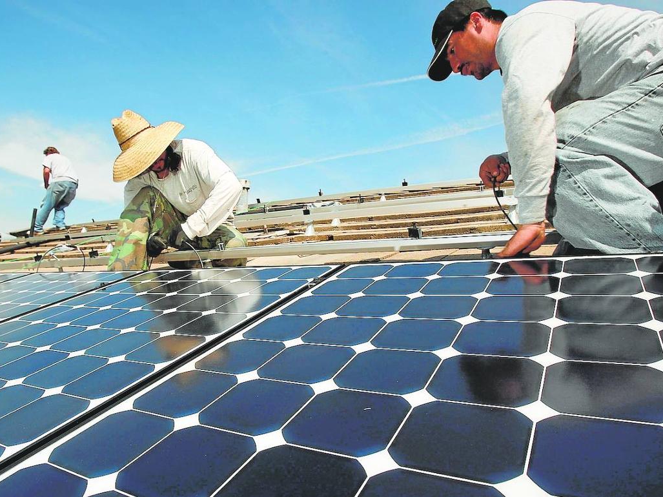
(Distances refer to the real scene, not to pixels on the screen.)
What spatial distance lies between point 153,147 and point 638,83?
354cm

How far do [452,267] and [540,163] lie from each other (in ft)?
2.61

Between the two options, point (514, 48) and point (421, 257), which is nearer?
point (514, 48)

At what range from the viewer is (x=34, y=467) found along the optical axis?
81 centimetres

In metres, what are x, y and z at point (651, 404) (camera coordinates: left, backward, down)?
(-0.55, -0.77, 0.27)

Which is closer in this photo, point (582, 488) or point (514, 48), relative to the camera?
point (582, 488)

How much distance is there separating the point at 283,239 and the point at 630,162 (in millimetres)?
3541

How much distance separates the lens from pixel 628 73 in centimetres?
222

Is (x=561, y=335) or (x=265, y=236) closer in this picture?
(x=561, y=335)

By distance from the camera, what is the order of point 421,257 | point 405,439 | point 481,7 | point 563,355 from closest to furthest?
point 405,439 → point 563,355 → point 481,7 → point 421,257

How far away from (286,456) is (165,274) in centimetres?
212

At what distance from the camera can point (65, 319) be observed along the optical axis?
190cm

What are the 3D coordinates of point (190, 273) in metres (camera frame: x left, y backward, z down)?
(0.87, -2.56, 0.15)

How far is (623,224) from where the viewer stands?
206 centimetres

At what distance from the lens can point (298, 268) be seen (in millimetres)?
2280

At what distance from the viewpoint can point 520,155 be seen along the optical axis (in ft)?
7.21

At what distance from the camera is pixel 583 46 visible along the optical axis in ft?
7.42

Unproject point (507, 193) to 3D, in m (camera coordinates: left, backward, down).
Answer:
(-2.03, -5.03, -0.63)

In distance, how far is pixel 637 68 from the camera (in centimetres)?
217

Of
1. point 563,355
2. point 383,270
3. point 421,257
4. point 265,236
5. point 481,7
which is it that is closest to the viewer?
point 563,355

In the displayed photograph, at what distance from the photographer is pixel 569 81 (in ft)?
7.99

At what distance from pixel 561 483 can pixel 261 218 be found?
5546 millimetres

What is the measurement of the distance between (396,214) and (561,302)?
4.29 m
